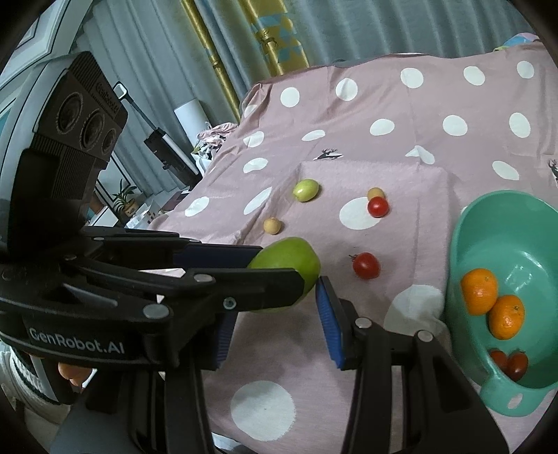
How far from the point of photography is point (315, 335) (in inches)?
7.38

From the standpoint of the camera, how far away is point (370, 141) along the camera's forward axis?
446 millimetres

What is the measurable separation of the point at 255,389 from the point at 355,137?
1.818 ft

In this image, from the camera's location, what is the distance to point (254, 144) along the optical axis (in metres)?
0.656

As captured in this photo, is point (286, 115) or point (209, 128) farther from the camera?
point (209, 128)

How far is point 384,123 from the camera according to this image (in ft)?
1.519

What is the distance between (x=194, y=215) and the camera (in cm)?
47.4

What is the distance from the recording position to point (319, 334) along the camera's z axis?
18.7 centimetres

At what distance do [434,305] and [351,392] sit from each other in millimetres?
104

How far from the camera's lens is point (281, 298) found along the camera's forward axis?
0.302 ft

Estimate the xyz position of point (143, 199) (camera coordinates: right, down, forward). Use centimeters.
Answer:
(-162.8, -33.5, 215.0)

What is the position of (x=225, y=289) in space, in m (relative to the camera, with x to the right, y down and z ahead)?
(-0.020, 0.022, 0.074)

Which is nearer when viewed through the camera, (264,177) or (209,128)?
(264,177)

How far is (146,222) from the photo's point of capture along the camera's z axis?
36.83 inches

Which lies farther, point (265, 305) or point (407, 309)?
point (407, 309)

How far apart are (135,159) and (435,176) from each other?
8.074 ft

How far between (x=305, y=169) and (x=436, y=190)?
24.7 cm

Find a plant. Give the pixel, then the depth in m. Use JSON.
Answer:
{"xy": [126, 203], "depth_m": 1.909}
